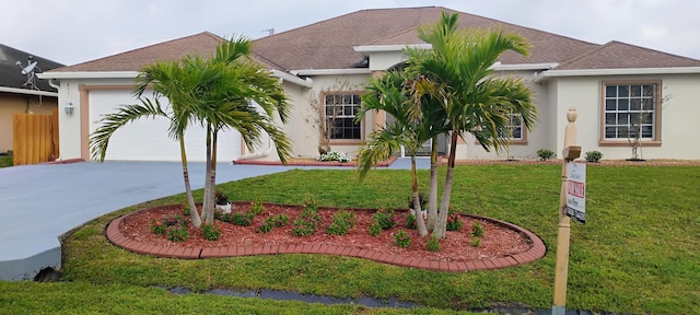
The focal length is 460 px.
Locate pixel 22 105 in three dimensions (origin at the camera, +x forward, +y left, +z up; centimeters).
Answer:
(1844, 1314, 208)

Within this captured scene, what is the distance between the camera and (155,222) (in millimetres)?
5840

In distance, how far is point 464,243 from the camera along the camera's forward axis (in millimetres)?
5379

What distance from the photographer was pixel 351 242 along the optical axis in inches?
214

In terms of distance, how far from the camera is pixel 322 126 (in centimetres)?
1570

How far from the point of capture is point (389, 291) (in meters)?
4.11

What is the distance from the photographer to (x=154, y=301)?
382 cm

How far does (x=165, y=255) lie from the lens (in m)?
4.92

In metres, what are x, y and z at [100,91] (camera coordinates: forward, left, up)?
(14.42, 7.84, 2.08)

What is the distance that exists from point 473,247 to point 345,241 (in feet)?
4.85

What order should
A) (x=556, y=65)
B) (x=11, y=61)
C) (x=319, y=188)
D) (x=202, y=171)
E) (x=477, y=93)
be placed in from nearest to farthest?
(x=477, y=93), (x=319, y=188), (x=202, y=171), (x=556, y=65), (x=11, y=61)

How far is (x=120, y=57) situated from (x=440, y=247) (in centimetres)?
1407

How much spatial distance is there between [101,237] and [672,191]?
9.06m

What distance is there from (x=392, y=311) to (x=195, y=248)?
2.47 m

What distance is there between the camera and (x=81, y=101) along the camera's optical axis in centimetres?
1435

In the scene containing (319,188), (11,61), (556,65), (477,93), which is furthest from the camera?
(11,61)

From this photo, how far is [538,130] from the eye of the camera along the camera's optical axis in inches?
595

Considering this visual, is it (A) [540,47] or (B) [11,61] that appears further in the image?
(B) [11,61]

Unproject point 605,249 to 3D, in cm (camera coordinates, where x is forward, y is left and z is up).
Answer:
(526, -292, -106)

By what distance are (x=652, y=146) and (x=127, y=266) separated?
569 inches

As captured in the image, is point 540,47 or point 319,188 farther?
point 540,47

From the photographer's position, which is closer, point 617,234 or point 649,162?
point 617,234

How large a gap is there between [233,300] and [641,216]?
592cm
